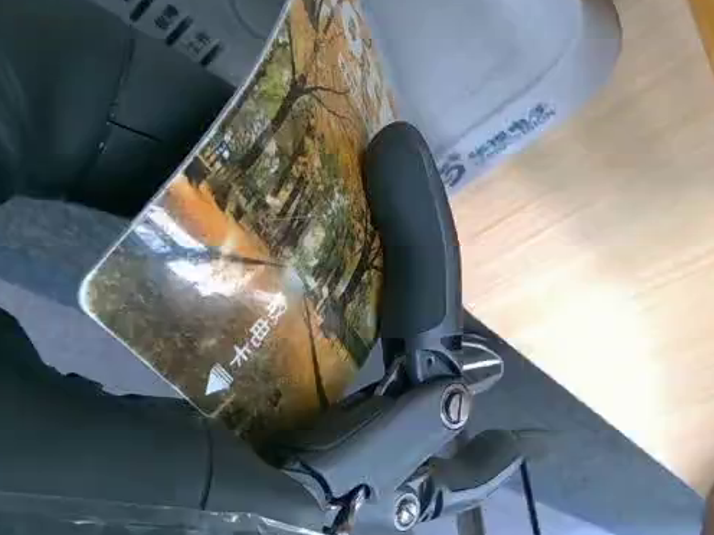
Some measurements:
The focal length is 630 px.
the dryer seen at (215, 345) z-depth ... Can't see any dryer
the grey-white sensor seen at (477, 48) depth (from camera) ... 15 centimeters
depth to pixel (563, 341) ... 30 centimeters
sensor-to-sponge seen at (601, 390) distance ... Not in frame
